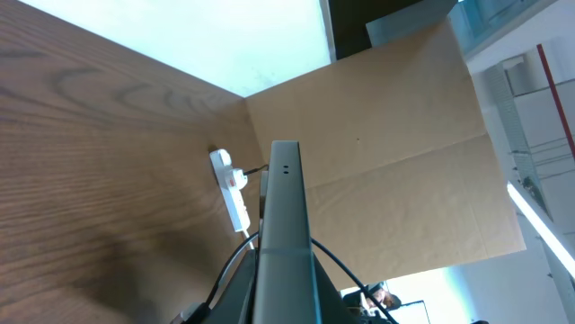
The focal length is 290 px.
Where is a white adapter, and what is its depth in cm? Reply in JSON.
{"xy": [232, 179], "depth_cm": 69.1}
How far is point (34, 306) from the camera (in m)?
0.27
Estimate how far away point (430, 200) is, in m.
1.01
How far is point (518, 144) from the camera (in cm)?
314.6
